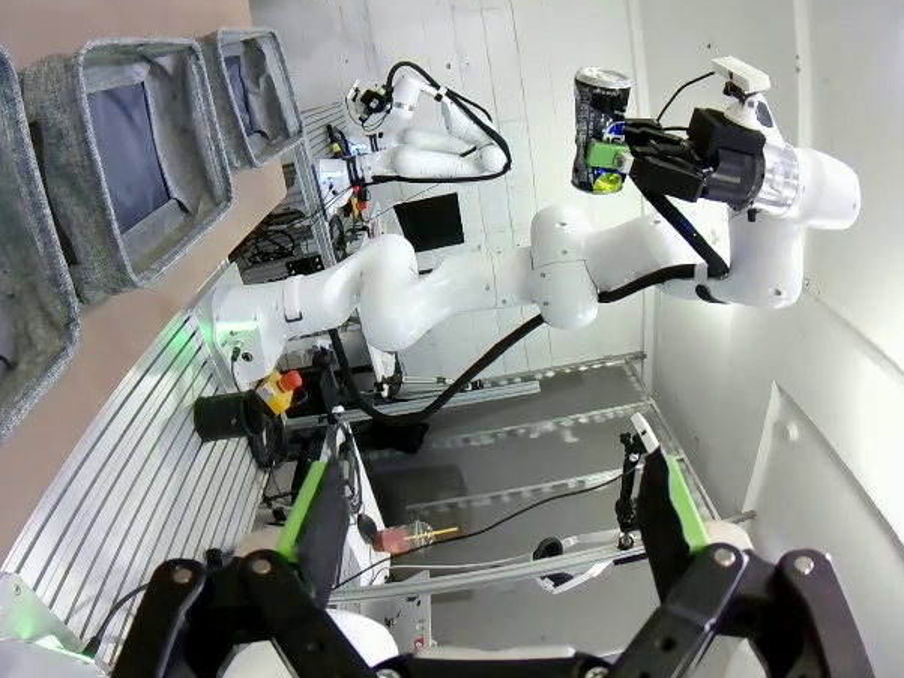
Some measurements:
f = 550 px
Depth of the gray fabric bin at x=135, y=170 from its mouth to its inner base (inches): 3 inches
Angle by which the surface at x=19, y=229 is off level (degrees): 82°
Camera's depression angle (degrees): 2°
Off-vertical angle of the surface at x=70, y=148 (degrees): 5°
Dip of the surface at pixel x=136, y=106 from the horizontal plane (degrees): 2°
